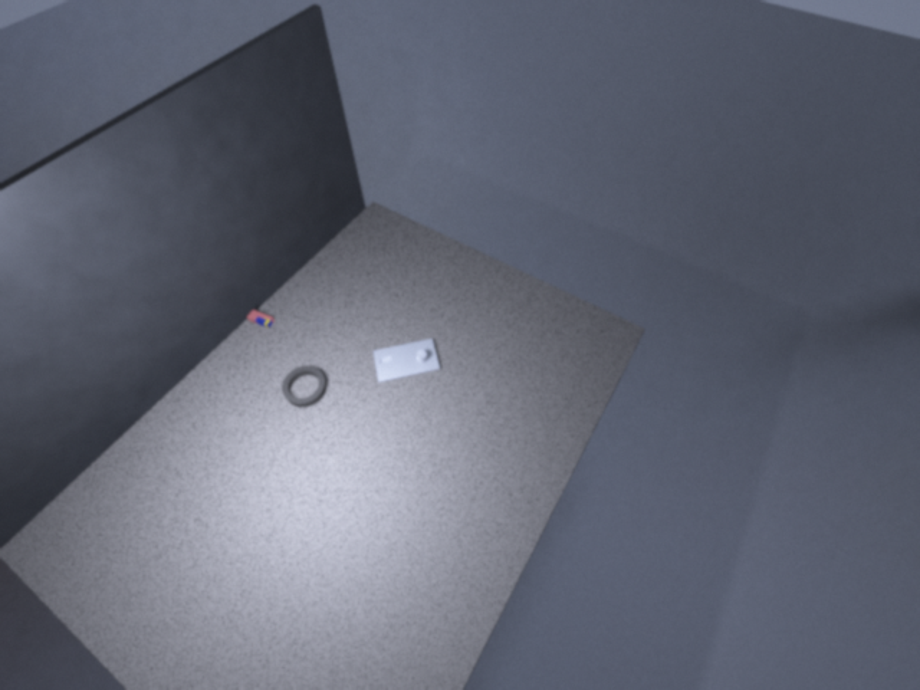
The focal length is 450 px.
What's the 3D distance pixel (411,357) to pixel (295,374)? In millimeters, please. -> 298
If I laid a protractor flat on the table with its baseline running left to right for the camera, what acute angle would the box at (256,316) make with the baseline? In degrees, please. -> 23
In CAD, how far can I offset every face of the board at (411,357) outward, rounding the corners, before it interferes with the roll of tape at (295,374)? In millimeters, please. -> 130
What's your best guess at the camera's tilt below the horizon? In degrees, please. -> 59
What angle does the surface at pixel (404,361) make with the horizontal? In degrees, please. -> 0
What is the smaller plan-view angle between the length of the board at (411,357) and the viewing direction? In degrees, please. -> 76
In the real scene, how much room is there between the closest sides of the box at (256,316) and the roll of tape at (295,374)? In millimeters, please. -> 174
